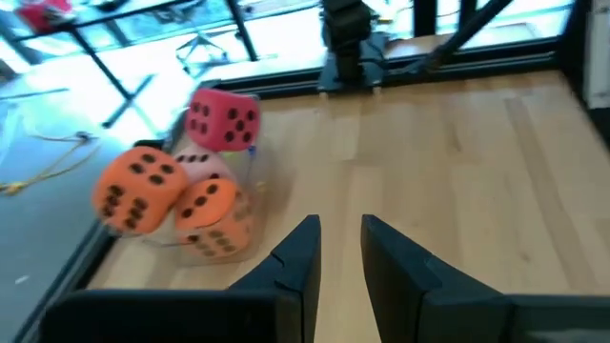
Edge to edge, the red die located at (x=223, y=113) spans 10.7 cm.
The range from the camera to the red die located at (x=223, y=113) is 43.4 cm.
